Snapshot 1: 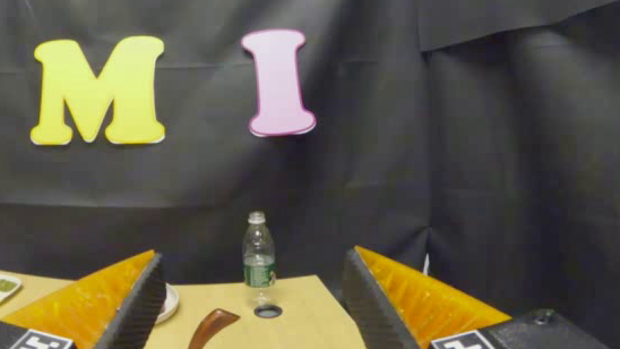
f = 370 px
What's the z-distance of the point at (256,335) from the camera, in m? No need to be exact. Roughly 0.60 metres
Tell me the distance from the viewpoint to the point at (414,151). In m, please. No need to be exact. Roughly 1.03 metres
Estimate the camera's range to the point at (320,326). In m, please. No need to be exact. Roughly 0.64 metres
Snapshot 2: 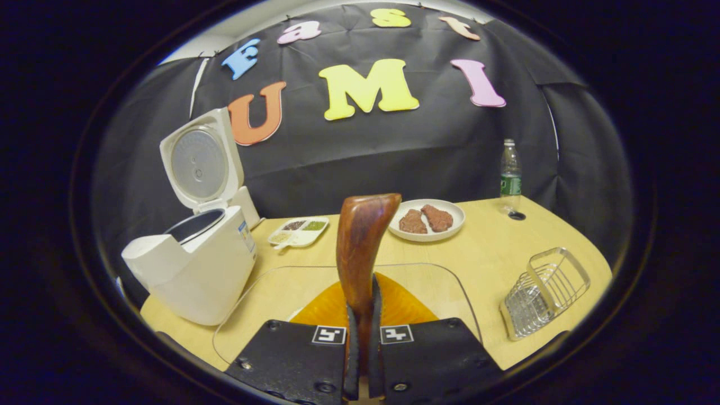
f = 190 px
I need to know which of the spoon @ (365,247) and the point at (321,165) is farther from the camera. The point at (321,165)
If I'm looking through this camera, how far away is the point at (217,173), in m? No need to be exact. Roughly 0.30 metres
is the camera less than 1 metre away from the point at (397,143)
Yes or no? Yes
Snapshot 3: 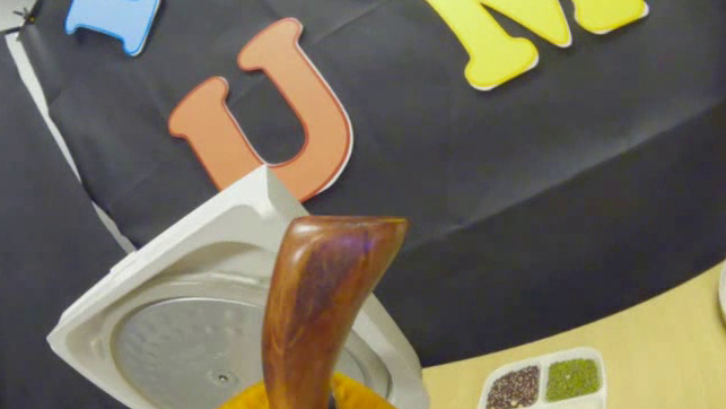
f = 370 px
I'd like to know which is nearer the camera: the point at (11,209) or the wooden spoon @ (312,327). The wooden spoon @ (312,327)
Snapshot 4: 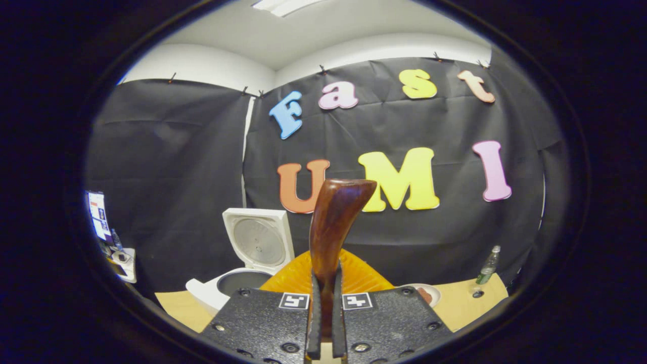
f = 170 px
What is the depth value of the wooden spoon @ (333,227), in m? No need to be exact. Roughly 0.08 metres
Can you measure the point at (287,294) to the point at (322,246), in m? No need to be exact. Roughly 0.04 metres
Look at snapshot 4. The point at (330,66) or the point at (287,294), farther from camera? The point at (330,66)
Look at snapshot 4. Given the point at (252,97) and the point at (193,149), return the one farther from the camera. The point at (252,97)
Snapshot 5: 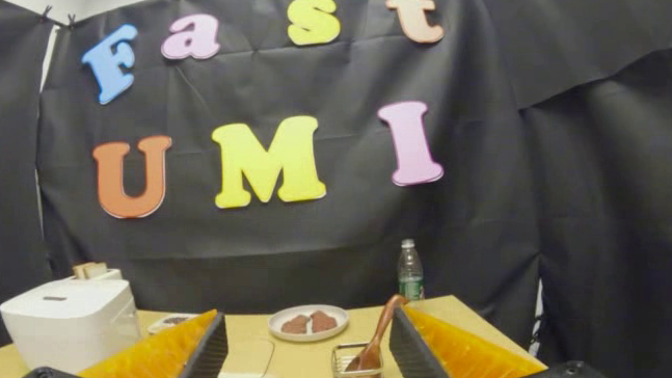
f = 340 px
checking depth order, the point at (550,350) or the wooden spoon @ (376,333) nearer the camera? The wooden spoon @ (376,333)
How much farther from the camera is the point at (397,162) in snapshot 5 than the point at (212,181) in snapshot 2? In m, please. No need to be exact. 0.76 metres
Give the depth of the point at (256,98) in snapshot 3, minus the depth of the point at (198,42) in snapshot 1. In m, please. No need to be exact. -0.32 metres
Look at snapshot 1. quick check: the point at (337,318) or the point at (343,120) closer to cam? The point at (337,318)
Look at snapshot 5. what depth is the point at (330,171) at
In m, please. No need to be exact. Roughly 1.07 metres
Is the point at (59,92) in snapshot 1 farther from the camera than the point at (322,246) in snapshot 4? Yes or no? Yes
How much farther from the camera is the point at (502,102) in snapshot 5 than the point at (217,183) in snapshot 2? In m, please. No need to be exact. 0.77 metres
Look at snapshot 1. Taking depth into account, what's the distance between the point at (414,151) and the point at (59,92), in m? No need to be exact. Roughly 1.00 metres
